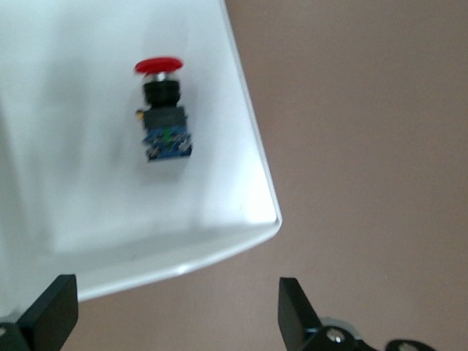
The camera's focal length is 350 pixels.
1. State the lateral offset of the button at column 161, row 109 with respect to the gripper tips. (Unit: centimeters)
Best guess: 2.2 centimeters to the left.
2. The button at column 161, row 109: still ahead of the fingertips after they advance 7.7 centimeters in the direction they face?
Yep.
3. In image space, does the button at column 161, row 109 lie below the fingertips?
Nope.
